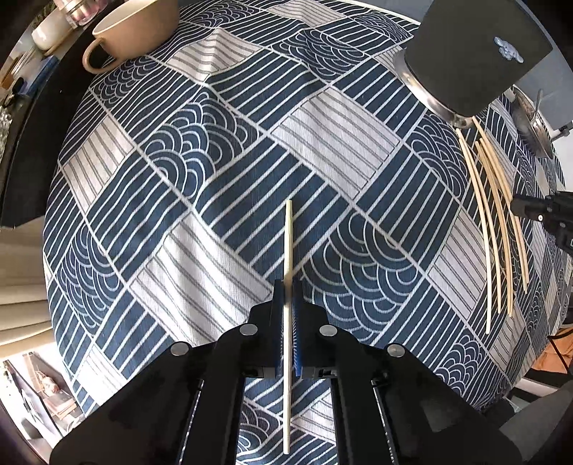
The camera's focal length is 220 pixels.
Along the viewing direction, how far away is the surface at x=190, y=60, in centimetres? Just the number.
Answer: 13.2
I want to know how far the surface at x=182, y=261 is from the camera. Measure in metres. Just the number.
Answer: 0.119
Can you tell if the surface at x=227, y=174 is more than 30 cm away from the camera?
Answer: Nope.
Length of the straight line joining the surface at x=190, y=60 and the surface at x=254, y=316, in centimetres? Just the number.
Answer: 20.0
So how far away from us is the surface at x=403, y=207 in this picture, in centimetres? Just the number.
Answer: 13.1
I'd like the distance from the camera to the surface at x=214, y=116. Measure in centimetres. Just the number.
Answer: 13.2
